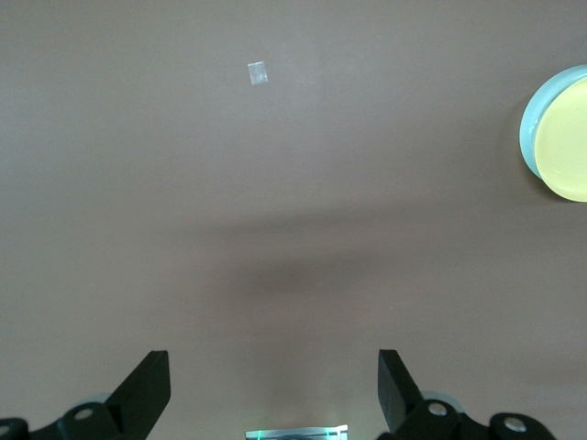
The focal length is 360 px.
The surface at column 122, row 311 and the yellow plate at column 561, row 156 are 76.0 cm apart.
The camera is separated from the surface at column 105, row 172 by 56.4 cm.
The z-distance from the camera to the surface at column 75, row 211 is 58.1 cm.
The range from the camera to the small pale scrap at column 257, row 74 is 52.6 cm.
